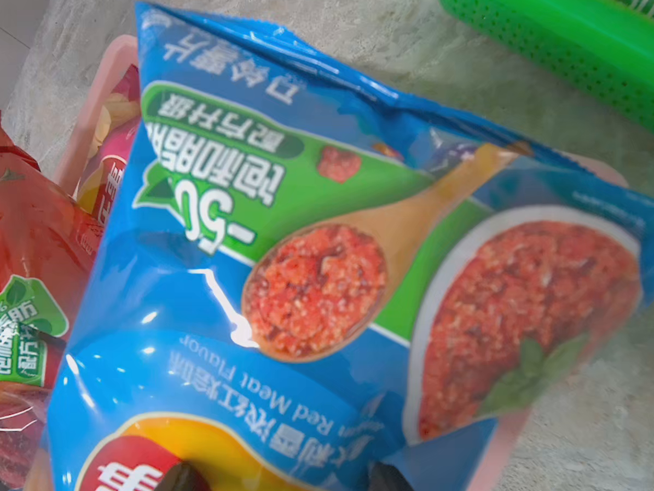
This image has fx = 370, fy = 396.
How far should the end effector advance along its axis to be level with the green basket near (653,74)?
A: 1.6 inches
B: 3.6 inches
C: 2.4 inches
B
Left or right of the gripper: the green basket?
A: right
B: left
A
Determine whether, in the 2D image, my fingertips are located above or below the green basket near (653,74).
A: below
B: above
A
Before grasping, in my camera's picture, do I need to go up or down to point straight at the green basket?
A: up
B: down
A
